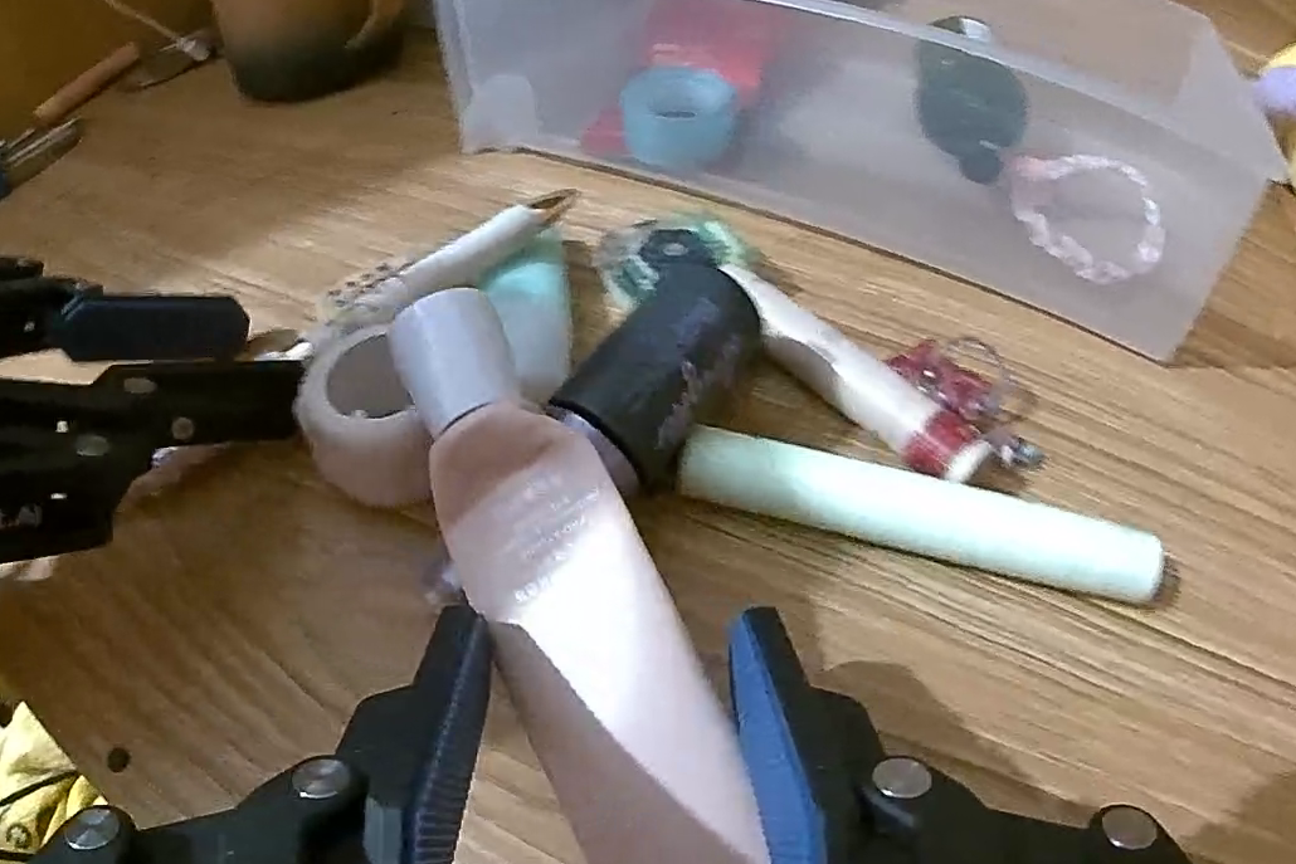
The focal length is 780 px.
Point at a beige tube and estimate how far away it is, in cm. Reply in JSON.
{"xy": [633, 737], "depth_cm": 10.8}
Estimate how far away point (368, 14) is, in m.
0.303
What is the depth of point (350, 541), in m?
0.164
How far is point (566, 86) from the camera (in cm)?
23.3
